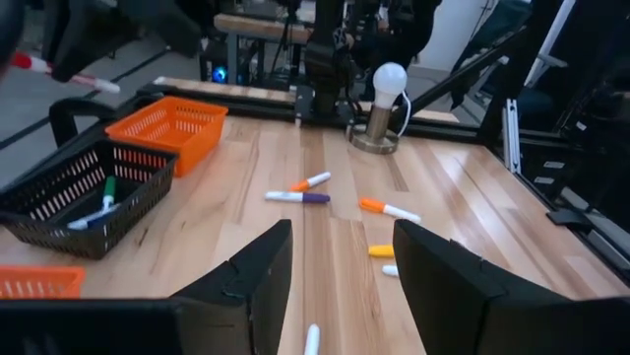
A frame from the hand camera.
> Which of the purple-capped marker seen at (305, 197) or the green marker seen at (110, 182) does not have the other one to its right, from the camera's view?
the purple-capped marker
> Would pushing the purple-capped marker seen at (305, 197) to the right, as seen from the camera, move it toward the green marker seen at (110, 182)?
no
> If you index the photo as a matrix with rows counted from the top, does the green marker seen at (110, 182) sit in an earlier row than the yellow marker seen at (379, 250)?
yes
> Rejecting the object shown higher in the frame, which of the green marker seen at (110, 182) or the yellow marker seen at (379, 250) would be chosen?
the yellow marker
